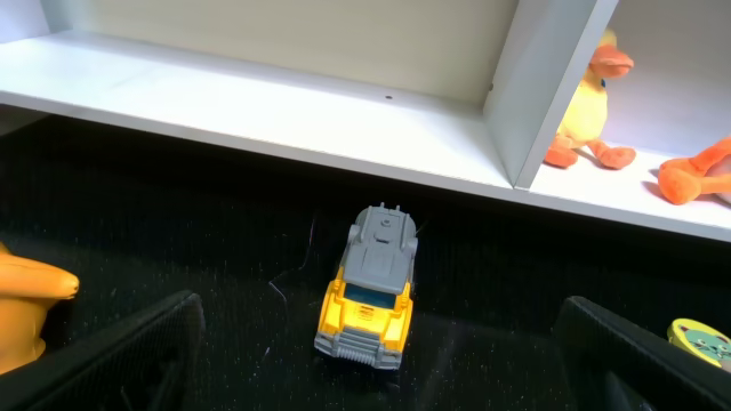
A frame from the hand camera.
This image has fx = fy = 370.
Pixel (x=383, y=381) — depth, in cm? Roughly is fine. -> It's about 24 cm away.
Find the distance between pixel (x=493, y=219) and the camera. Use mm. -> Around 424 mm.
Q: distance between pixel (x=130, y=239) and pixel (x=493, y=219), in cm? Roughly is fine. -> Around 37 cm.
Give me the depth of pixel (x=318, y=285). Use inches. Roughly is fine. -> It's about 12 in away.
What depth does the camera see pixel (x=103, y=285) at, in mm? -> Its depth is about 271 mm.
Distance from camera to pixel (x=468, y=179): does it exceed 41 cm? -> nope
